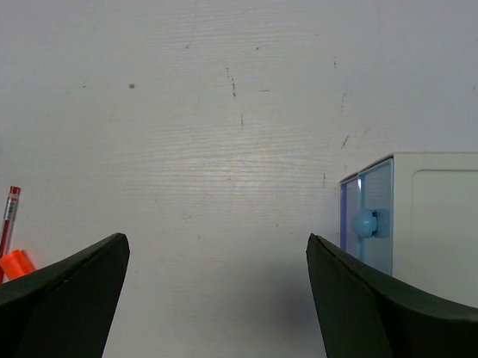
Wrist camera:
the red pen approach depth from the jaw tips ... 12.9 cm.
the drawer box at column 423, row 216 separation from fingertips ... 11.3 cm.
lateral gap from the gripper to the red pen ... Left by 25.1 cm.
